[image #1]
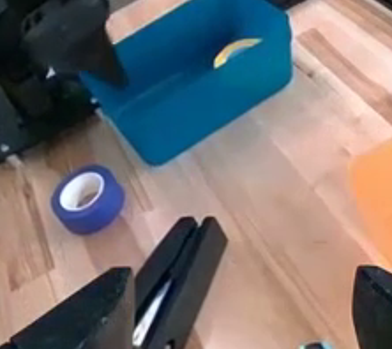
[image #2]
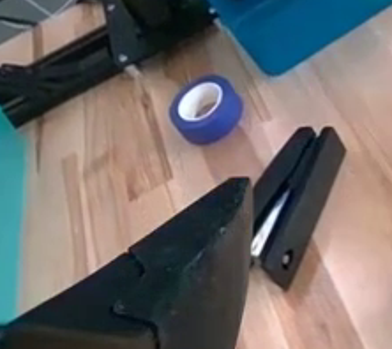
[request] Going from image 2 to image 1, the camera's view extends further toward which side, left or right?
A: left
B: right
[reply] B
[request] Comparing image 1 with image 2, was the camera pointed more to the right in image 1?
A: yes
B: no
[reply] A
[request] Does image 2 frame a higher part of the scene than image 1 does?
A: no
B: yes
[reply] A
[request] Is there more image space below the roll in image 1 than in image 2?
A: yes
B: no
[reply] B
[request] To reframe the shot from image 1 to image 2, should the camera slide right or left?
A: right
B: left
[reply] B
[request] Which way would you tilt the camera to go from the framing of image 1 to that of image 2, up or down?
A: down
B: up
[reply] A
